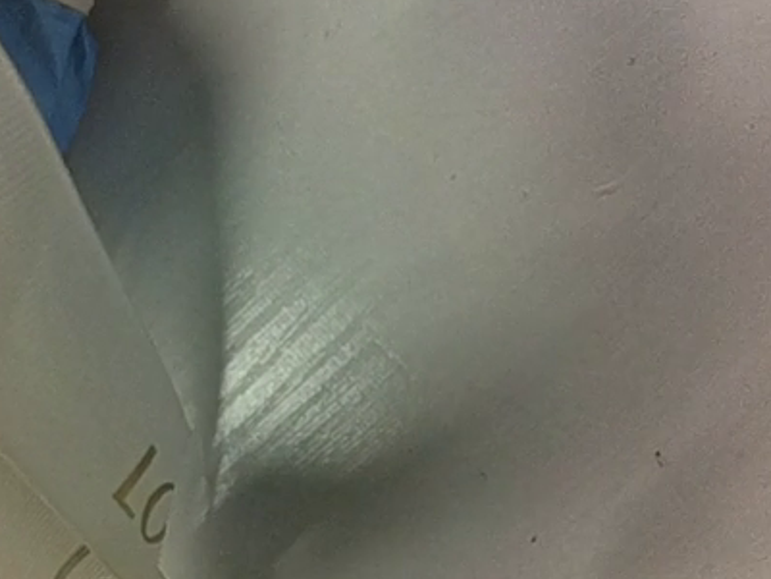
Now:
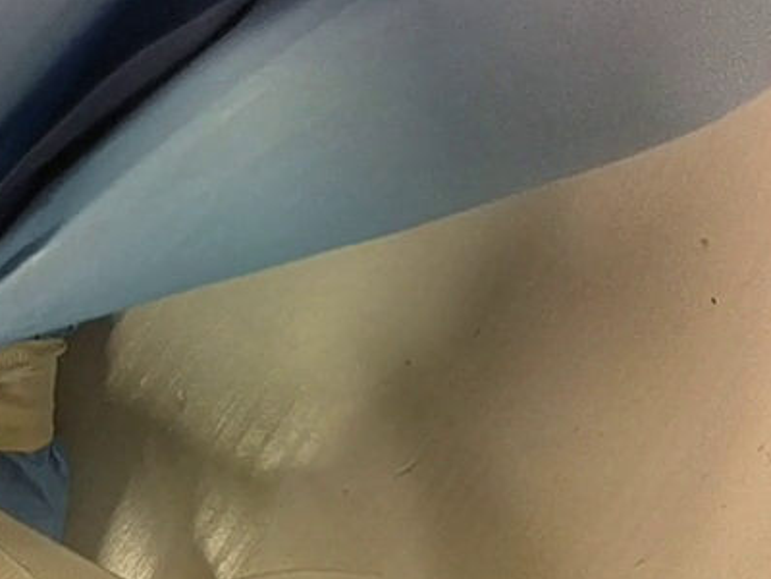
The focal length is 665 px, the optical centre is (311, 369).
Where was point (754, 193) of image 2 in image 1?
out of view
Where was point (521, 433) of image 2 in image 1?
[751, 196]
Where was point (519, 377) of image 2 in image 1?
[759, 129]
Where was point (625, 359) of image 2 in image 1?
out of view
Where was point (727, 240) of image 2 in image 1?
out of view
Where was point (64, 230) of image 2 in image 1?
out of view
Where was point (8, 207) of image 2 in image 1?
out of view
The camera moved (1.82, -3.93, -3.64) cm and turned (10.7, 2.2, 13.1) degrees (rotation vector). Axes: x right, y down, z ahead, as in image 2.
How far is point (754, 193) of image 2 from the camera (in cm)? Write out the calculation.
Match in image 1: out of view, so can't triangulate
Depth: about 13.0 cm
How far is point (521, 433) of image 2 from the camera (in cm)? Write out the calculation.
Match in image 1: (751, 196)
Lens distortion: too large to triangulate
Depth: about 13.4 cm
